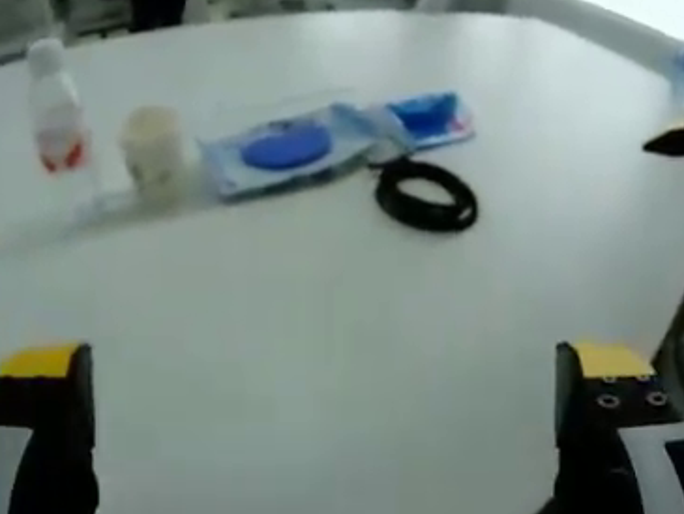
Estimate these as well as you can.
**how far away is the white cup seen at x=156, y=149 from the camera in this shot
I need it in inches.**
12.4 in

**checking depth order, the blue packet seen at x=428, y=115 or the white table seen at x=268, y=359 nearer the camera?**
the white table

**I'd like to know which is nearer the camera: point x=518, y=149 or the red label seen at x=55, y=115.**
the red label seen at x=55, y=115

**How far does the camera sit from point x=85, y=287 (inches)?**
11.0 in

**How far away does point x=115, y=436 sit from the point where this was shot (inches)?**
8.0 in

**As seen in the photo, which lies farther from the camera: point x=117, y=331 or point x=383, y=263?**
point x=383, y=263

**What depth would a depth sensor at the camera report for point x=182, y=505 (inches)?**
7.2 in

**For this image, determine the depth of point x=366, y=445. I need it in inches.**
8.9 in

